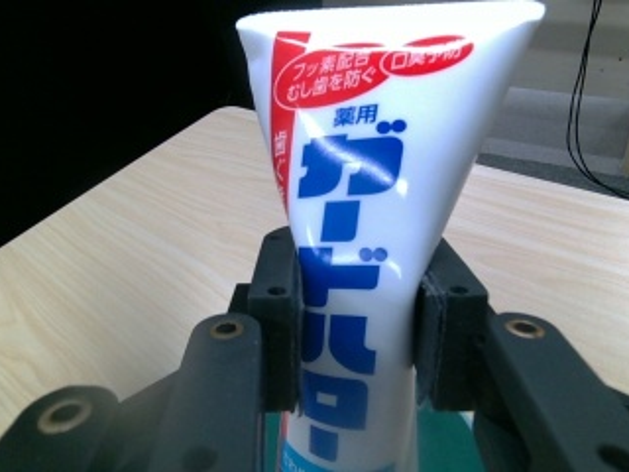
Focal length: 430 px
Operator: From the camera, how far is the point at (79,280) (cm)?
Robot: 36.3 centimetres
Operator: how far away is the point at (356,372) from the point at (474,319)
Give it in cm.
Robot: 2.4 centimetres
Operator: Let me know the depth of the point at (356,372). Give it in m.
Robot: 0.080 metres
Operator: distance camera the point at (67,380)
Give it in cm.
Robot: 29.0 centimetres
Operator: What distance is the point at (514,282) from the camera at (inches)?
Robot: 11.5 inches
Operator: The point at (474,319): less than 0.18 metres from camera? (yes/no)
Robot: yes
